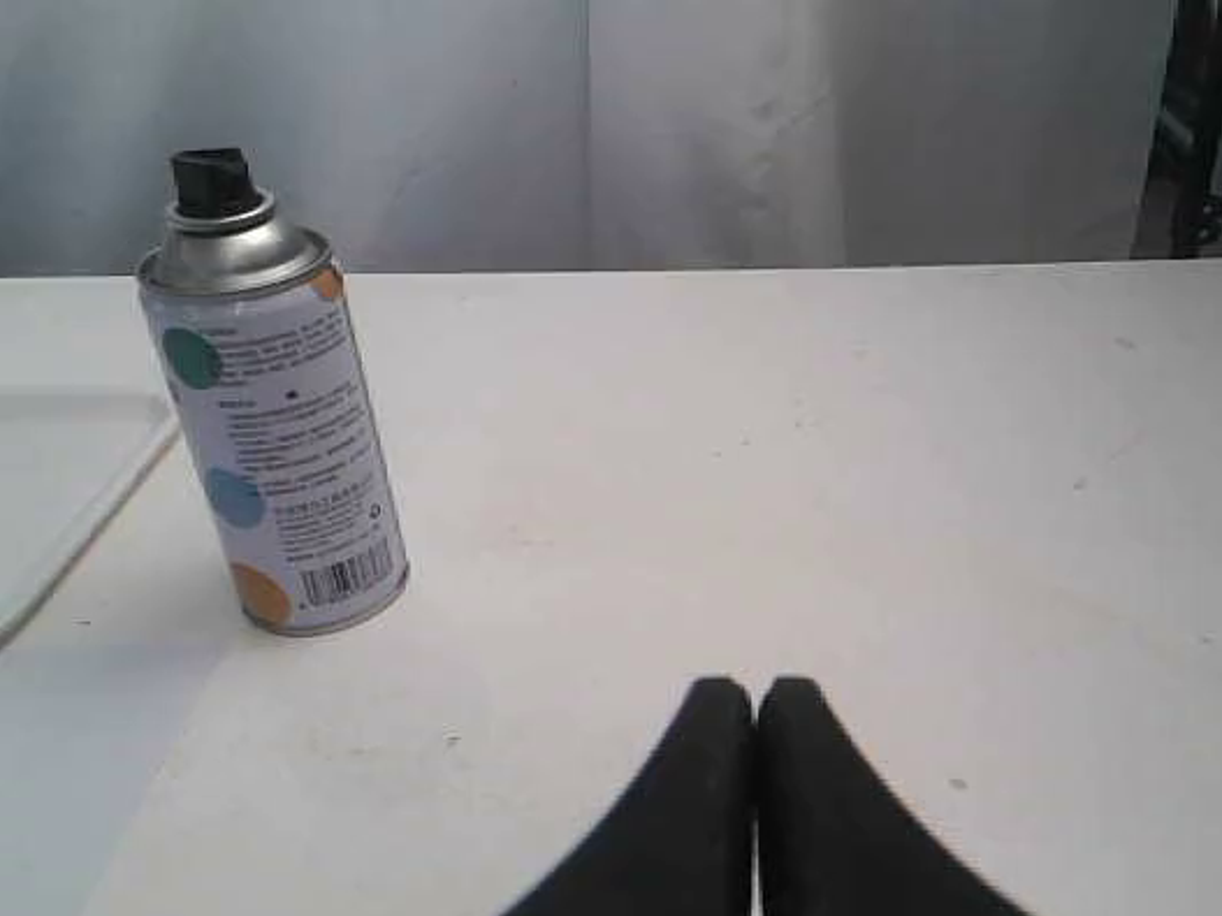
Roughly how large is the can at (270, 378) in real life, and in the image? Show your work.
Physical size ≈ 16.5 cm
Endpoints: (198, 152), (349, 624)
Size in the image = √((349 - 198)² + (624 - 152)²) = 496 px
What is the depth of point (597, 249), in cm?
88.0
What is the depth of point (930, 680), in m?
0.389
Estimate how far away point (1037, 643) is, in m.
0.404
